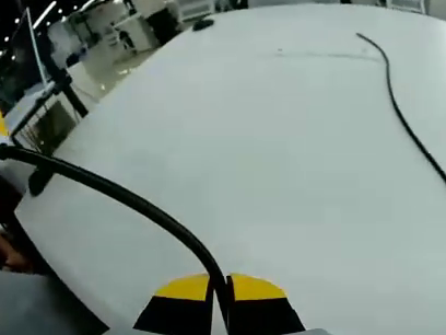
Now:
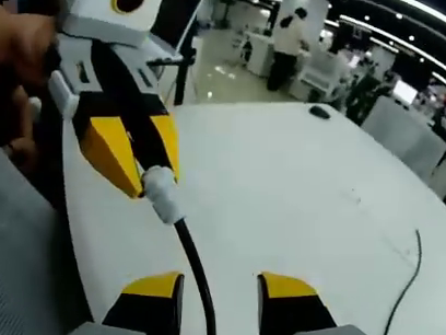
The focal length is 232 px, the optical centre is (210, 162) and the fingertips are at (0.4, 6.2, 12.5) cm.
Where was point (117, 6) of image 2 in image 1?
out of view
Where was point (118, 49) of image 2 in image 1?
out of view
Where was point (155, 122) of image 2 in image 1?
out of view
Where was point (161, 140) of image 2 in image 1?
out of view
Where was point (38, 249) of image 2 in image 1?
[50, 315]
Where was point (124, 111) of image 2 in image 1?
out of view
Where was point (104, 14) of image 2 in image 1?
out of view
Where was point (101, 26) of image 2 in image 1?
out of view
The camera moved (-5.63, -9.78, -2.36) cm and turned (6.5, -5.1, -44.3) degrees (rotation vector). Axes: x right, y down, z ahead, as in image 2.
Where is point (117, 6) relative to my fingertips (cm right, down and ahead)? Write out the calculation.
Same point in image 1: out of view, so can't triangulate
Estimated depth ≈ 13.7 cm
Right of the camera ≈ -7.2 cm
Down from the camera ≈ -11.9 cm
From the fingertips = (right, down, depth) − fingertips = (-7.2, -11.9, 13.7) − (0.4, 6.2, 12.5) = (-7.6, -18.1, 1.2) cm
If I closed now, would that point be between the fingertips? no
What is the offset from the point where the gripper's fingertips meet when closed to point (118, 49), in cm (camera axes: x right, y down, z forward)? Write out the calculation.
Same point in image 1: out of view, so can't triangulate
Estimated depth ≈ 15.8 cm
Right of the camera ≈ -7.3 cm
Down from the camera ≈ -8.9 cm
From the fingertips = (right, down, depth) − fingertips = (-7.3, -8.9, 15.8) − (0.4, 6.2, 12.5) = (-7.7, -15.1, 3.3) cm
If I closed now, would that point be between the fingertips? no
